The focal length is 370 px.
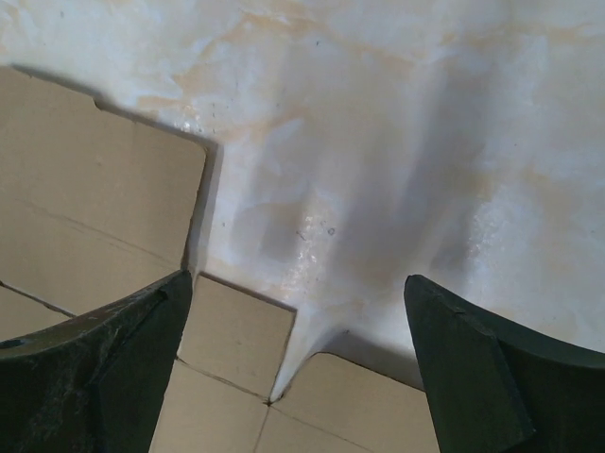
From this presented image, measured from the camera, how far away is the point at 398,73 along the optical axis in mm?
140

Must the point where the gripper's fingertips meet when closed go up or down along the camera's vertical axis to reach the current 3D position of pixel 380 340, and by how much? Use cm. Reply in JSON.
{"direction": "down", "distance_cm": 3.3}

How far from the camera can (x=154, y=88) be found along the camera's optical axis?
0.164 metres

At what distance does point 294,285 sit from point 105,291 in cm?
11.0

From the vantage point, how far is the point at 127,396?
0.304 feet

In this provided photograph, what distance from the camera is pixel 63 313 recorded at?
0.717 feet

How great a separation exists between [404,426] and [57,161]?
22.3 centimetres

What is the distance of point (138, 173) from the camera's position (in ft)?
0.586

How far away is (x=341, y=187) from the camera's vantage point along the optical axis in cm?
15.8

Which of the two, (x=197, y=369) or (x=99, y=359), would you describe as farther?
(x=197, y=369)

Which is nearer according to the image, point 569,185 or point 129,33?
point 569,185

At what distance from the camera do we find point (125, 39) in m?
0.161

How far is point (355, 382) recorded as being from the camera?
0.186m

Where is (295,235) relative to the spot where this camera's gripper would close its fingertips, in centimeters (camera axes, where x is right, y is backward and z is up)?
(0.0, -2.1, 1.7)

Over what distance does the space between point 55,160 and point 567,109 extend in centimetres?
22.9

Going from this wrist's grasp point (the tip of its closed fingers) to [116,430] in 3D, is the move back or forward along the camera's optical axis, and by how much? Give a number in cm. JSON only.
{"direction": "back", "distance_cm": 6.1}

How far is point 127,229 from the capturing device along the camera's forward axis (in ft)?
0.623

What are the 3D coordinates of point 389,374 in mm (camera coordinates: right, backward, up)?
(43, -180, -71)

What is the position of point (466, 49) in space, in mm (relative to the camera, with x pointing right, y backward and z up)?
(60, -133, 65)

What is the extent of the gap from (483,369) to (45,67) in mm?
215

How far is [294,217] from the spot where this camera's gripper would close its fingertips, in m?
0.032

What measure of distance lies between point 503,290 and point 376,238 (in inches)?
2.26

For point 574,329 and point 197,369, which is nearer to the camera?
point 574,329

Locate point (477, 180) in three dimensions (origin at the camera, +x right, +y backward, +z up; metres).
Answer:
(0.069, -0.145, 0.019)

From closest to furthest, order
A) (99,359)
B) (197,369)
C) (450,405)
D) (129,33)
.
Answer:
1. (99,359)
2. (450,405)
3. (129,33)
4. (197,369)

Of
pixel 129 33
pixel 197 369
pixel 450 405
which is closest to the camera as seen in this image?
pixel 450 405

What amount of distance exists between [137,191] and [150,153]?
2.1 cm
